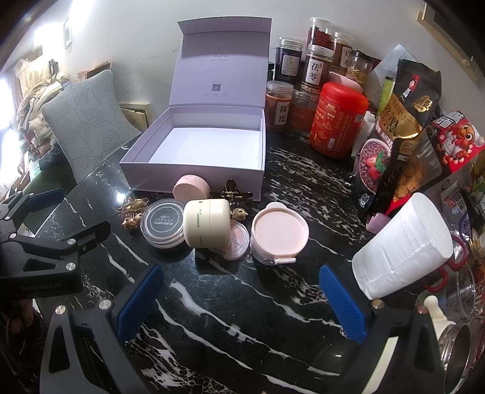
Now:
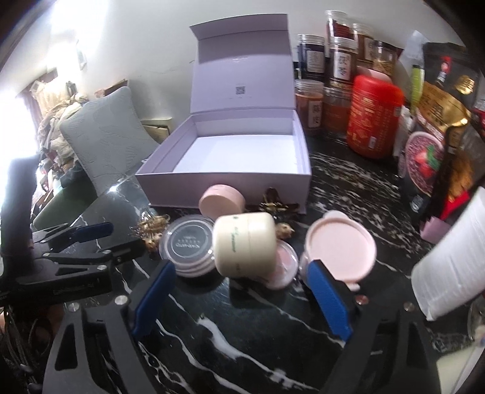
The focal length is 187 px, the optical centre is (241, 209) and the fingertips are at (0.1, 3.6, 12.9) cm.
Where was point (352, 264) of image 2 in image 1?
[288, 243]
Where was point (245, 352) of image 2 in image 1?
[207, 310]
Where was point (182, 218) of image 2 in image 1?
[159, 201]
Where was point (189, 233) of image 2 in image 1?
[164, 213]
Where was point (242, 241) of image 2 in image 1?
[204, 221]
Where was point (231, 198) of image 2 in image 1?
[198, 186]
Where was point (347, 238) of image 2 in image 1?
[286, 223]
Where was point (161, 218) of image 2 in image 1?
[141, 200]
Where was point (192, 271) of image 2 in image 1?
[166, 243]
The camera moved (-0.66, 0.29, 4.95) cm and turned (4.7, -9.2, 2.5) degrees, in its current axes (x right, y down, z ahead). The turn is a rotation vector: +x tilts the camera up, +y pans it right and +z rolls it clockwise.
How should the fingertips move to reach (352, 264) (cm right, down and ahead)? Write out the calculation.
In image 1: (288, 243)
Lens distortion: too large to triangulate
Depth ~ 11.4 cm
Right of the camera ~ 8.1 cm
Down from the camera ~ 4.0 cm
From the fingertips = (right, down, depth) - fingertips = (8.1, 4.0, 11.4) - (0.1, 3.6, 12.9) = (8.0, 0.4, -1.5) cm
Would the fingertips close on that exact spot? no
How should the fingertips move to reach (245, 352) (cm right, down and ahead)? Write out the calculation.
In image 1: (207, 310)
Lens distortion: too large to triangulate
Depth ~ 12.5 cm
Right of the camera ~ 0.3 cm
Down from the camera ~ 12.2 cm
From the fingertips = (right, down, depth) - fingertips = (0.3, 12.2, 12.5) - (0.1, 3.6, 12.9) = (0.2, 8.6, -0.4) cm
Would the fingertips close on that exact spot? no
